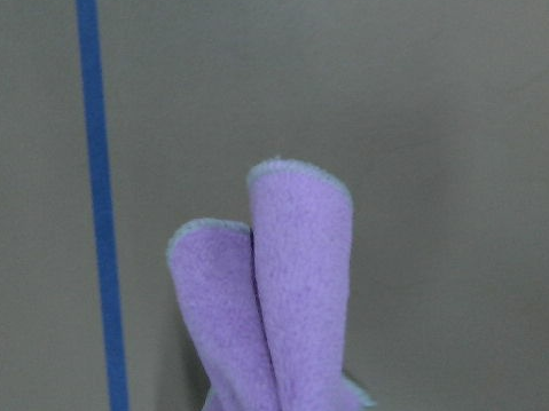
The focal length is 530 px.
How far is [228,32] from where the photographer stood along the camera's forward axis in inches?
10.08

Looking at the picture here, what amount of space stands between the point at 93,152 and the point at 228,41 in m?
0.085

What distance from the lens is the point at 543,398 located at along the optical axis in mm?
274

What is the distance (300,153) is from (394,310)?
0.092 meters

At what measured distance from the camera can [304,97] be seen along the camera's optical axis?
0.260m

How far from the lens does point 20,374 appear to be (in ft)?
0.852

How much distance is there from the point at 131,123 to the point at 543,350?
236mm

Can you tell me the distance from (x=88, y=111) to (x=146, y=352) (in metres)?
0.122

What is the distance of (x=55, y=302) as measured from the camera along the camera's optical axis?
25.8 cm

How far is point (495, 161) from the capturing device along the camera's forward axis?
0.267 m

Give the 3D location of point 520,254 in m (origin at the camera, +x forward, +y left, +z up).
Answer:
(0.270, -0.123, -0.025)

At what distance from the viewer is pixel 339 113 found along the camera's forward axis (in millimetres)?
261

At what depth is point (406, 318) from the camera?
0.881ft

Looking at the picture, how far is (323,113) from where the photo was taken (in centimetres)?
26.1

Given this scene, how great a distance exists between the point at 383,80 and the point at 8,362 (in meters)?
0.233

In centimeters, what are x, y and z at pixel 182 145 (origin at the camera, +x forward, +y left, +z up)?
(25.8, 4.5, 2.9)

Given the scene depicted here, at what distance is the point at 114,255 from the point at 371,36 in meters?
0.166

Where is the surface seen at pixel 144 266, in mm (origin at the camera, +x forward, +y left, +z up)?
(259, 64, -30)
